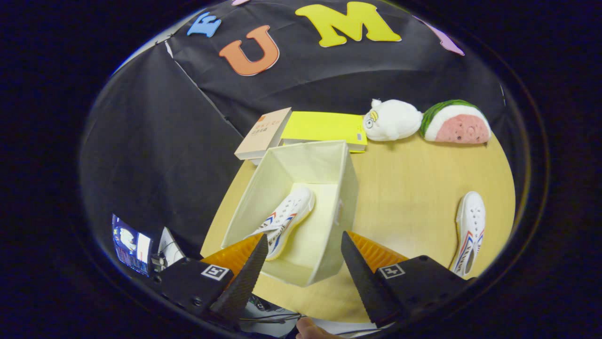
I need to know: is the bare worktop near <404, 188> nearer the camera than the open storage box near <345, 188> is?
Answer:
No.
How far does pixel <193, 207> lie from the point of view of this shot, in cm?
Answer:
76 cm.
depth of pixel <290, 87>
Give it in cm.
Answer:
60 cm.
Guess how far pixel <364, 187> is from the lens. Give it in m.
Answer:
0.37 m.
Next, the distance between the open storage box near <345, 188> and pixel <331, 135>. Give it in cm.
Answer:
25 cm.
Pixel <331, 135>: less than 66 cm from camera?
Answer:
Yes.
